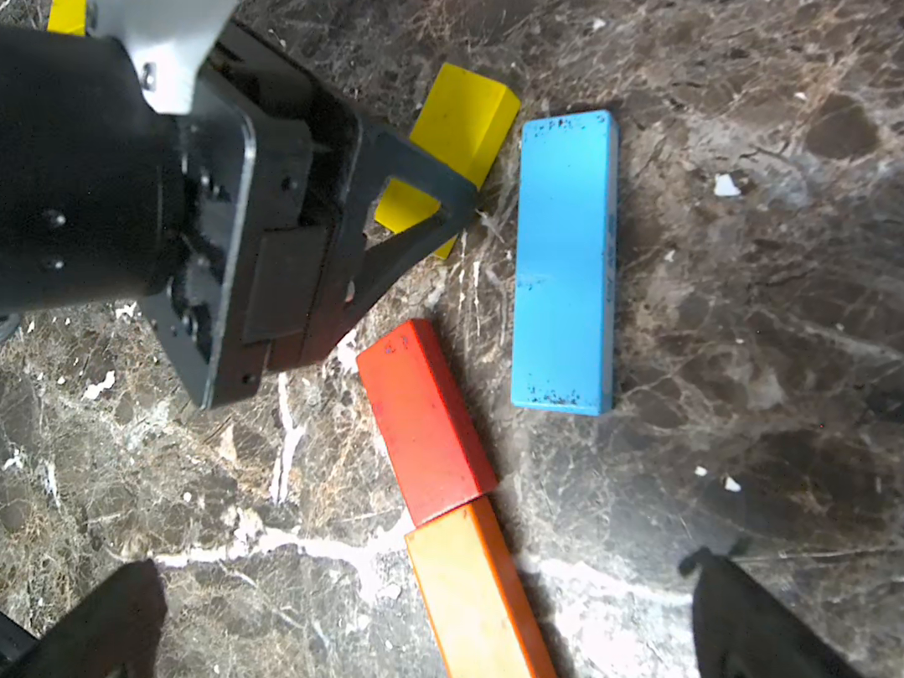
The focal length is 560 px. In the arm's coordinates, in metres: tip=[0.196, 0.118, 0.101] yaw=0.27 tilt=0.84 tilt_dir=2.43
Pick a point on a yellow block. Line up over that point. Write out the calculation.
Yellow block: at (470, 108)
Going straight down, the gripper lands at: (581, 499)
Error right in the image ≈ -0.027 m
Error up in the image ≈ 0.121 m
Image right, in the arm's axes = (cos(yaw), sin(yaw)) = (cos(0.27), sin(0.27)) = (0.964, 0.267)
Image up, in the arm's axes = (-sin(yaw), cos(yaw)) = (-0.267, 0.964)
Move = error right × image right + error up × image up = -0.027 × (0.964, 0.267) + 0.121 × (-0.267, 0.964) = (-0.058, 0.109) m
Goal = tip + move = (0.196, 0.118) + (-0.058, 0.109) = (0.138, 0.227) m
Length of the move = √((-0.058)² + 0.109²) = 0.123 m
Already lined up (within 0.02 m)? 0.123 ≥ 0.02, so no
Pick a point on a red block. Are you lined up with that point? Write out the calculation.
Red block: at (431, 439)
Going straight down, the gripper lands at: (581, 499)
Error right in the image ≈ -0.045 m
Error up in the image ≈ 0.016 m
Image right, in the arm's axes = (cos(yaw), sin(yaw)) = (cos(0.27), sin(0.27)) = (0.964, 0.267)
Image up, in the arm's axes = (-sin(yaw), cos(yaw)) = (-0.267, 0.964)
Move = error right × image right + error up × image up = -0.045 × (0.964, 0.267) + 0.016 × (-0.267, 0.964) = (-0.048, 0.003) m
Goal = tip + move = (0.196, 0.118) + (-0.048, 0.003) = (0.148, 0.121) m
Length of the move = √((-0.048)² + 0.003²) = 0.048 m
Lined up (within 0.02 m)? 0.048 ≥ 0.02, so no
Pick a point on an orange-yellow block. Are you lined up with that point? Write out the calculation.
Orange-yellow block: at (487, 632)
Going straight down, the gripper lands at: (581, 499)
Error right in the image ≈ -0.027 m
Error up in the image ≈ -0.036 m
Image right, in the arm's axes = (cos(yaw), sin(yaw)) = (cos(0.27), sin(0.27)) = (0.964, 0.267)
Image up, in the arm's axes = (-sin(yaw), cos(yaw)) = (-0.267, 0.964)
Move = error right × image right + error up × image up = -0.027 × (0.964, 0.267) + (-0.036) × (-0.267, 0.964) = (-0.016, -0.042) m
Goal = tip + move = (0.196, 0.118) + (-0.016, -0.042) = (0.180, 0.076) m
Length of the move = √((-0.016)² + (-0.042)²) = 0.045 m
Lined up (within 0.02 m)? 0.045 ≥ 0.02, so no
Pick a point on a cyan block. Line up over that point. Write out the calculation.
Cyan block: at (570, 146)
Going straight down, the gripper lands at: (581, 499)
Error right in the image ≈ 0.007 m
Error up in the image ≈ 0.101 m
Image right, in the arm's axes = (cos(yaw), sin(yaw)) = (cos(0.27), sin(0.27)) = (0.964, 0.267)
Image up, in the arm's axes = (-sin(yaw), cos(yaw)) = (-0.267, 0.964)
Move = error right × image right + error up × image up = 0.007 × (0.964, 0.267) + 0.101 × (-0.267, 0.964) = (-0.020, 0.099) m
Goal = tip + move = (0.196, 0.118) + (-0.020, 0.099) = (0.176, 0.217) m
Length of the move = √((-0.020)² + 0.099²) = 0.101 m
Already lined up (within 0.02 m)? 0.101 ≥ 0.02, so no
